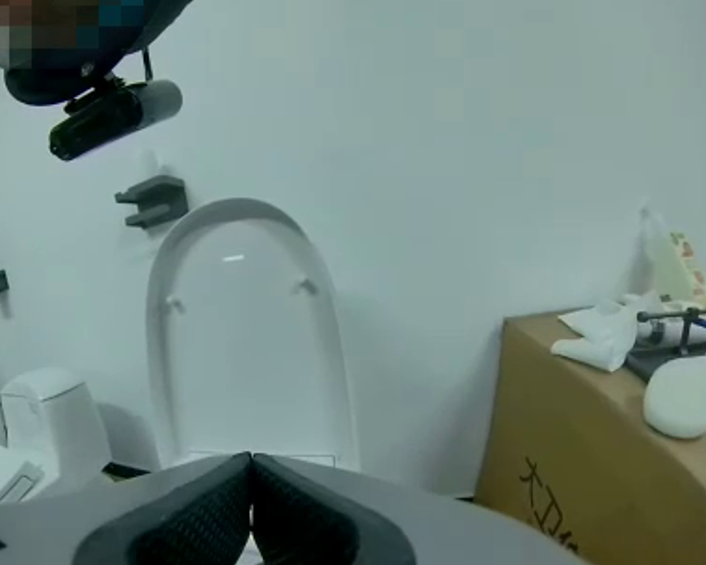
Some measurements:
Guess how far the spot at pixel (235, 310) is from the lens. 457 millimeters.
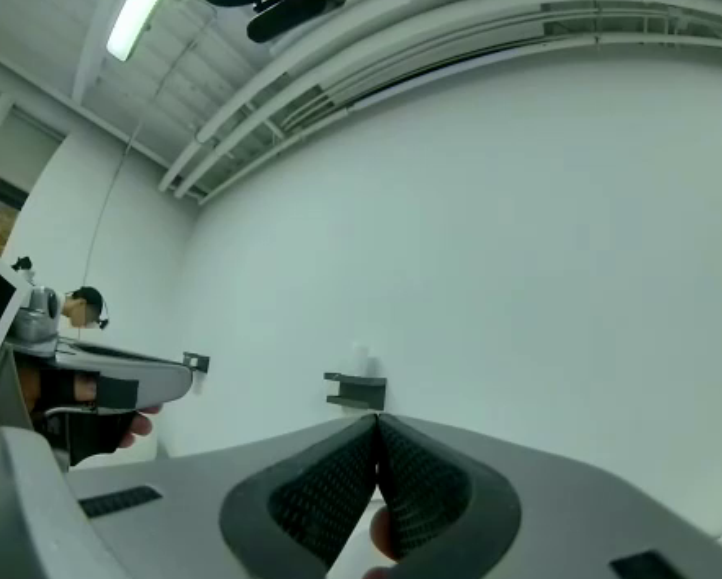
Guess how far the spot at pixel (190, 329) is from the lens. 1539 millimeters.
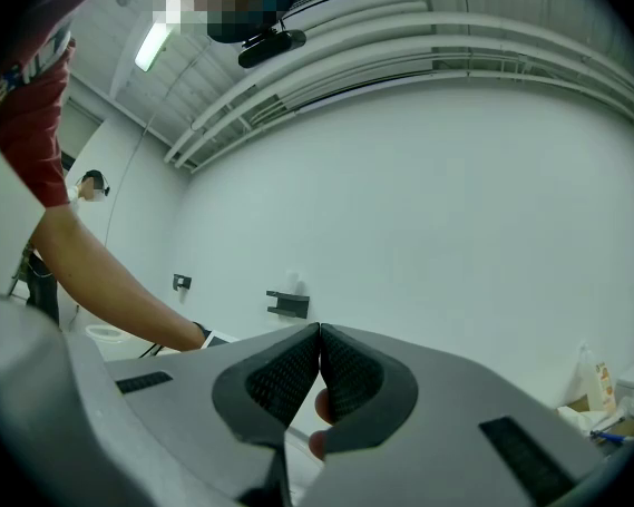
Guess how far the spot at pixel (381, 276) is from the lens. 592 millimeters.
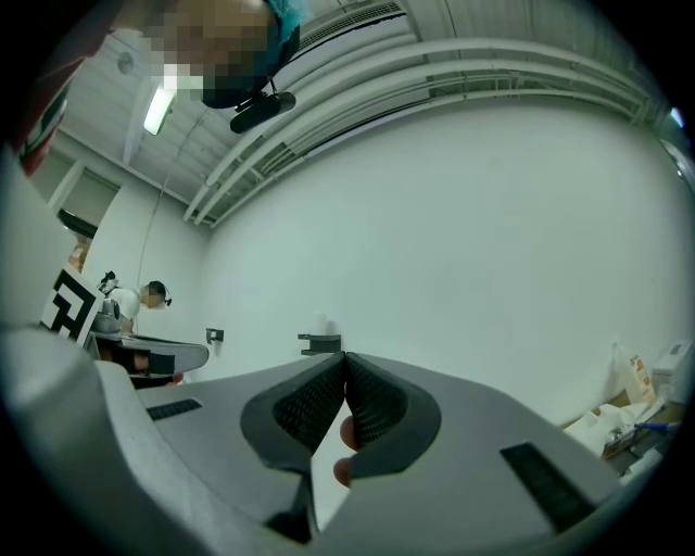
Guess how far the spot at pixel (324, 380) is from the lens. 80 millimeters.
